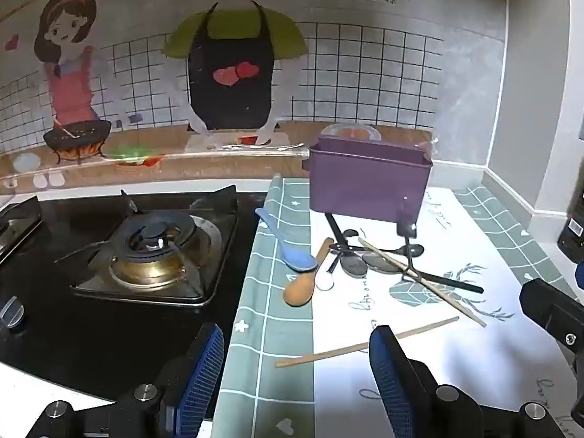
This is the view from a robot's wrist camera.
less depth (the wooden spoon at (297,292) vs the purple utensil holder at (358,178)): The wooden spoon
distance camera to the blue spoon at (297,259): 0.390m
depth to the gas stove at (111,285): 0.344m
